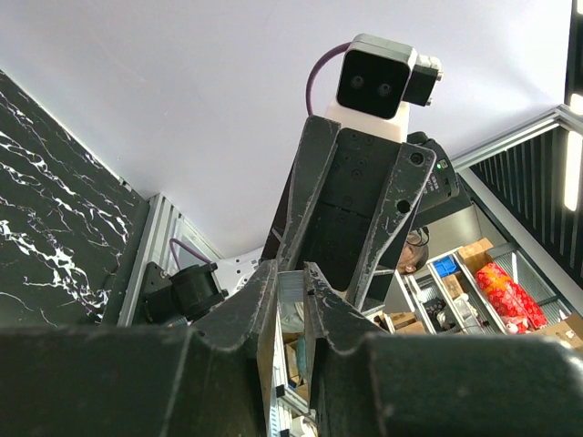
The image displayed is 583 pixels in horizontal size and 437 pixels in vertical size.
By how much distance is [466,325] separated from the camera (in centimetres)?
328.8

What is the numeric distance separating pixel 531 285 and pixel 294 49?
3.717 m

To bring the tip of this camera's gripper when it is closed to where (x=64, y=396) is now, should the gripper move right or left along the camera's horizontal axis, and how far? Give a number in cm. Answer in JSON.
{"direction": "left", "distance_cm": 1.8}

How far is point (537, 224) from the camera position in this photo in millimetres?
3408

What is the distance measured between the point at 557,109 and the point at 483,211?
3448 mm

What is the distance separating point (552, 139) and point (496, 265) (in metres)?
1.245

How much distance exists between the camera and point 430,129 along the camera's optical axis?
826 mm

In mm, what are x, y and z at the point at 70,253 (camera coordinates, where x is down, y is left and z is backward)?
(48, 333, -528)

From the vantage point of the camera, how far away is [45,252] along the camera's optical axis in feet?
1.608

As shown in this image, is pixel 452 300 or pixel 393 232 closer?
pixel 393 232

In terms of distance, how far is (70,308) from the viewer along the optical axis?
488 millimetres

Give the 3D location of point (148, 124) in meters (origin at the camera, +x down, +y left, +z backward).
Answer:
(-0.199, 0.293, -0.719)

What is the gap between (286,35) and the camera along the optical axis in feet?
2.112

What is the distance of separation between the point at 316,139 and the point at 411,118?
0.659 m

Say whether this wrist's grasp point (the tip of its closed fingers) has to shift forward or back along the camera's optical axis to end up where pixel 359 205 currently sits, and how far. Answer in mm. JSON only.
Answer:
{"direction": "forward", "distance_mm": 73}

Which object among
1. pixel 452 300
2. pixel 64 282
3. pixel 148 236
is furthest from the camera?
pixel 452 300

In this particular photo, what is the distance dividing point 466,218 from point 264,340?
4382 millimetres

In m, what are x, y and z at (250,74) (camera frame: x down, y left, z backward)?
(-0.285, 0.083, -0.683)

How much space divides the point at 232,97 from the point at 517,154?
11.324 ft

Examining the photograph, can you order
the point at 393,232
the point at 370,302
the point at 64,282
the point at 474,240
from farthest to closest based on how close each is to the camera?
the point at 474,240
the point at 64,282
the point at 370,302
the point at 393,232

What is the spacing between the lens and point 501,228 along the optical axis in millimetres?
3732

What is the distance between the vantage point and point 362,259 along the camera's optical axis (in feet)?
0.576

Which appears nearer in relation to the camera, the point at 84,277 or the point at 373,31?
the point at 84,277

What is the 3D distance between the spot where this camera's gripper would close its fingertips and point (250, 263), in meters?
0.454

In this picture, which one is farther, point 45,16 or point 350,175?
point 45,16

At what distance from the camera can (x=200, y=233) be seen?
3.115 ft

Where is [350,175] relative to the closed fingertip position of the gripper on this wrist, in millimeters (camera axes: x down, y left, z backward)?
(-49, -38, -76)
